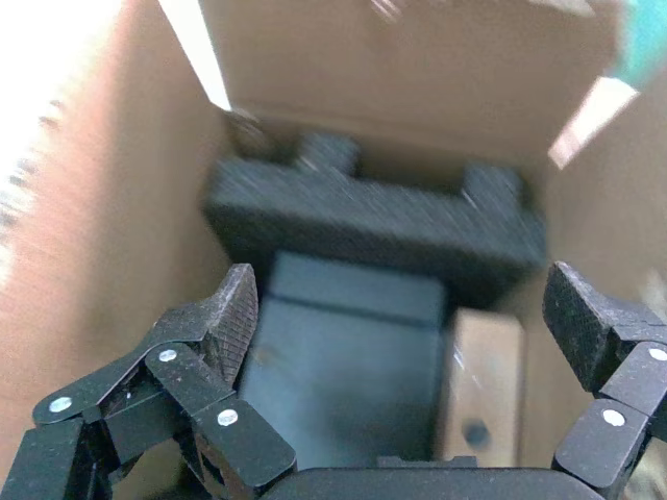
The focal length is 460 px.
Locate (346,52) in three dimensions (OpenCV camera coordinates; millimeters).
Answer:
(9, -133, 306)

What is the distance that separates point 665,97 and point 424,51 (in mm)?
142

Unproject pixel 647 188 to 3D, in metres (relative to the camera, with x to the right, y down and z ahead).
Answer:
(0.170, -0.034, 0.231)

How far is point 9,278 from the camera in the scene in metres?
0.208

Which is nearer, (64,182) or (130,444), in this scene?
(130,444)

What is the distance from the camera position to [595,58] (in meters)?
0.262

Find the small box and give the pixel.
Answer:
(480, 389)

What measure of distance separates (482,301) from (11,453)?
356 mm

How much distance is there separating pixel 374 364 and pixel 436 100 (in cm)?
23.3

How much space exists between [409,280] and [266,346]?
144 mm

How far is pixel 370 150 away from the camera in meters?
0.390

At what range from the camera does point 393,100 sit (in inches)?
13.19

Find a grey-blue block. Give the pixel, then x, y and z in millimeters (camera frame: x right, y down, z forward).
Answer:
(346, 375), at (13, 114, 412)

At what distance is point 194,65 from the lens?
1.093 feet

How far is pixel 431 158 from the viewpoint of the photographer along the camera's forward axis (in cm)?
37.9

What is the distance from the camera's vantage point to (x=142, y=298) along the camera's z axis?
31.4 cm

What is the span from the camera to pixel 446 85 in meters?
0.311

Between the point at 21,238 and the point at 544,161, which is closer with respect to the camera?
the point at 21,238

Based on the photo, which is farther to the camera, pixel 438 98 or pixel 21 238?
pixel 438 98
